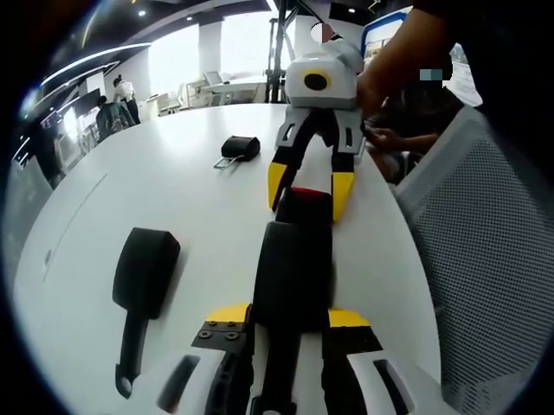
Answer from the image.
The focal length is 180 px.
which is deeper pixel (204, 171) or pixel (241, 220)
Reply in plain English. In this photo, of pixel (204, 171) and pixel (241, 220), the more distant one is pixel (204, 171).
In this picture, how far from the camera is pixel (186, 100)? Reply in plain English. The distance between the lens and pixel (186, 100) is 292.4 cm.
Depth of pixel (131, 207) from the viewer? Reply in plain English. The image puts pixel (131, 207) at a depth of 18.2 cm.
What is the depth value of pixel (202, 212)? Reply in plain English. In camera coordinates, pixel (202, 212) has a depth of 18.0 cm.
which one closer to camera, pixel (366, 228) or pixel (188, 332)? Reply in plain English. In this photo, of pixel (366, 228) and pixel (188, 332), the one closer to the camera is pixel (188, 332).
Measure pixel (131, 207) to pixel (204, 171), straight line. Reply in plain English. distance from pixel (131, 207) to pixel (204, 171) is roughly 11.8 cm
